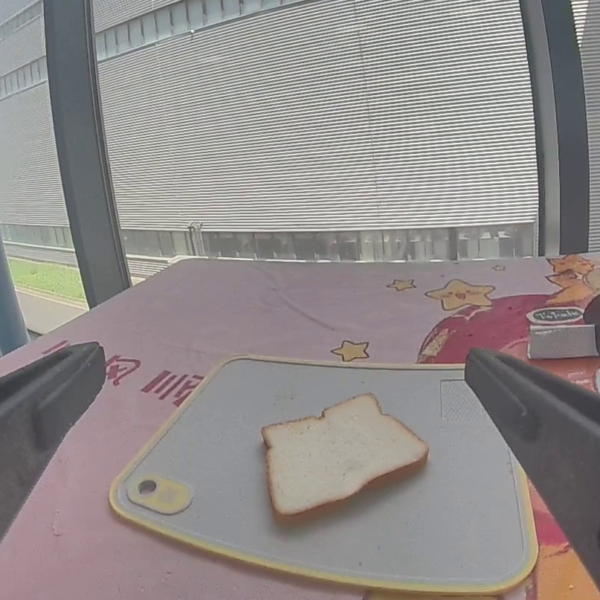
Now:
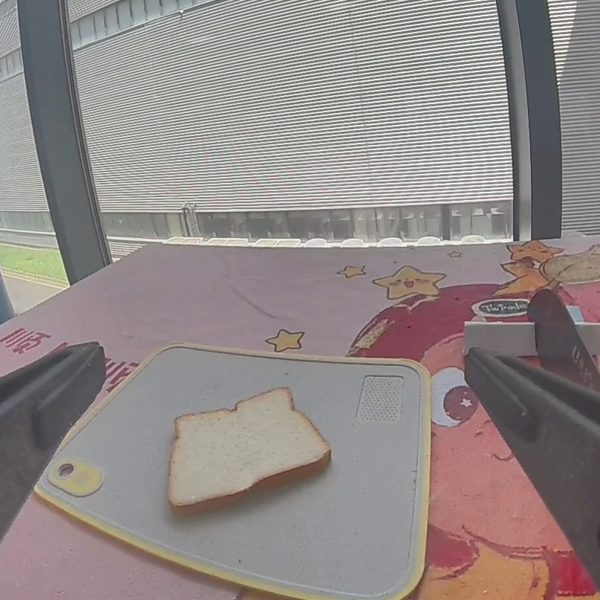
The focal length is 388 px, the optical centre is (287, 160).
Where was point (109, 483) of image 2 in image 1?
[200, 498]
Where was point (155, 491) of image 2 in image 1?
[253, 502]
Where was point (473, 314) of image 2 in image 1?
[530, 322]
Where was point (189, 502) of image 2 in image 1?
[299, 511]
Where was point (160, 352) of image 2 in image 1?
[225, 365]
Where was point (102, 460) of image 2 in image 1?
[187, 475]
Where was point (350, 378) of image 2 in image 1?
[427, 383]
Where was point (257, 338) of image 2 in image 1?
[323, 349]
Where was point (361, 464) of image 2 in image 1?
[457, 461]
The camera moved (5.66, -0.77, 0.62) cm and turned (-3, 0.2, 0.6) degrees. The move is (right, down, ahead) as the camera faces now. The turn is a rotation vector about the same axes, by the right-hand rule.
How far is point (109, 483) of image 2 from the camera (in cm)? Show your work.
Same point in image 1: (200, 498)
Lens distortion: too large to triangulate
Depth by eye ~ 17.4 cm
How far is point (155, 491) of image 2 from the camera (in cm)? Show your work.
Same point in image 1: (253, 502)
Lens distortion: too large to triangulate
Depth by eye ~ 17.0 cm
